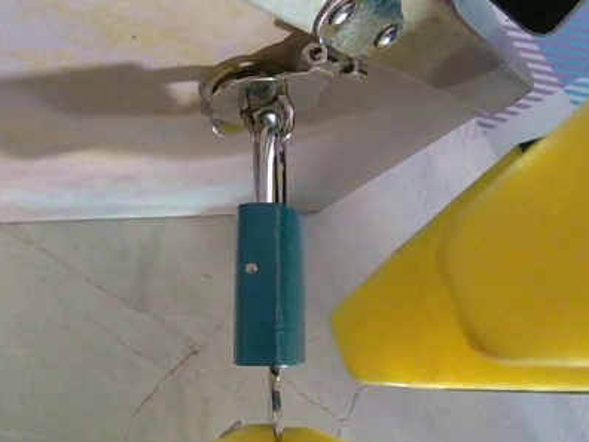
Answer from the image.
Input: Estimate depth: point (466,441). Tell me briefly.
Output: Estimated at 0.227 m.
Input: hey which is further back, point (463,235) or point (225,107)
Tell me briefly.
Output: Point (225,107) is the more distant one.
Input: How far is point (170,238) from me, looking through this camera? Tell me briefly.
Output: Approximately 0.150 m.
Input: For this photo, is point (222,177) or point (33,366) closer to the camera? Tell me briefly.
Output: Point (33,366), by the look of it.
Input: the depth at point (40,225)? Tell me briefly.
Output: 0.121 m, roughly.
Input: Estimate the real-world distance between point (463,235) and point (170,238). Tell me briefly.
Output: Approximately 0.100 m.
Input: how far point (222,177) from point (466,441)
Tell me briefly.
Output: Best guess: 0.155 m.
